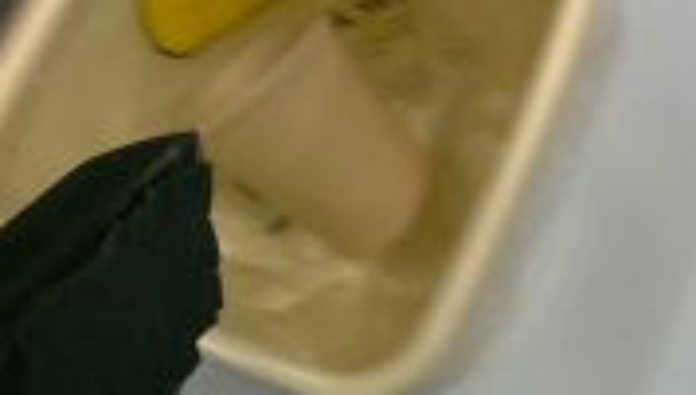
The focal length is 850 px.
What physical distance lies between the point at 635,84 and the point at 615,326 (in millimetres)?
110

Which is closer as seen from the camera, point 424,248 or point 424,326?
point 424,326

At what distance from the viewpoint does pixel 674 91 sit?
36.4 cm

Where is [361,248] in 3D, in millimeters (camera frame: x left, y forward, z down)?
(-7, 346, 20)

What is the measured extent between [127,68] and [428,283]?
14.9cm

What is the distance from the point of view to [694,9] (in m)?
0.370

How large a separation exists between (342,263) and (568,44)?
17.4 cm

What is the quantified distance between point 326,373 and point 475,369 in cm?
14.7

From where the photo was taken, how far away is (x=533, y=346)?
1.162 feet

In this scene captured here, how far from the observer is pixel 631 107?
1.205ft

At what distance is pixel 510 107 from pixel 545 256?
6.6 centimetres

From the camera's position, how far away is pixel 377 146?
32.8 centimetres

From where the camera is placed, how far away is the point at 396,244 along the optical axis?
0.374 m

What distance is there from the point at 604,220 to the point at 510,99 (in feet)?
0.219

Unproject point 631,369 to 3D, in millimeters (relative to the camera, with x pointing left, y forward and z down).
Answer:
(-117, 341, 71)

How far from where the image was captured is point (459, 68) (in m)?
0.367

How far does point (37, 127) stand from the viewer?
0.284 meters

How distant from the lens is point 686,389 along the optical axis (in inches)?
13.13

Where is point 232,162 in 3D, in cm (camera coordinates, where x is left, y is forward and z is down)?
(4.0, 31.7, -1.3)
